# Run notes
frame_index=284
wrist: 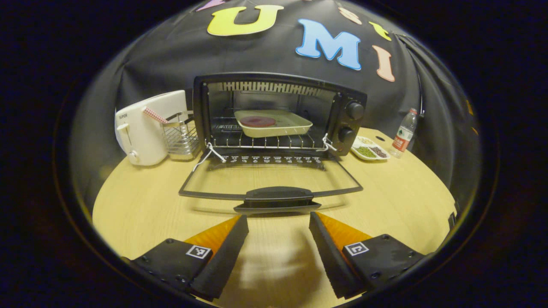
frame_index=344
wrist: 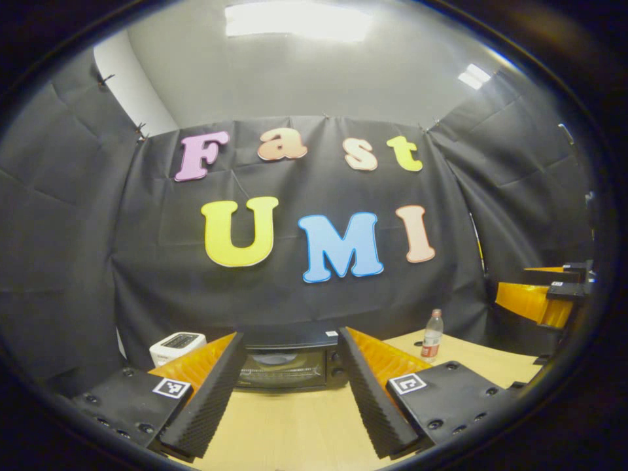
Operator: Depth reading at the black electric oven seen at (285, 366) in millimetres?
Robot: I'd say 458 mm.
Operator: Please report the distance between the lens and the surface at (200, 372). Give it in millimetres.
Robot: About 77 mm from the camera.
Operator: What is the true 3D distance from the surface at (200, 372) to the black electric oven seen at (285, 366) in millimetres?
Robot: Roughly 494 mm.
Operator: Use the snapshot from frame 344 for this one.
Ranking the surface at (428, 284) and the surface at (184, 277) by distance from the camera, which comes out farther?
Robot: The surface at (428, 284), I'd say.
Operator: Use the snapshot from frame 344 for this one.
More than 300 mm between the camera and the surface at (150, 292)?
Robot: yes
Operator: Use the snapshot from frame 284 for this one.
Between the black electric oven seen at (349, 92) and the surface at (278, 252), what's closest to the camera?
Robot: The surface at (278, 252) is closest.
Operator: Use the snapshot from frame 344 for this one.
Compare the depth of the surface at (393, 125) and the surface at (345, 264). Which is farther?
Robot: The surface at (393, 125) is more distant.
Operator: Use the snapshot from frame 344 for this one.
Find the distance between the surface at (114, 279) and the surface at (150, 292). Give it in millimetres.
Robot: approx 234 mm
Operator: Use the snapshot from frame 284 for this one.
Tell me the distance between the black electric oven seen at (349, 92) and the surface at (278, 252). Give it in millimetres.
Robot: Looks like 331 mm.
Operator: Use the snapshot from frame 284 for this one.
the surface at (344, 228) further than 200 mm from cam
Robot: no
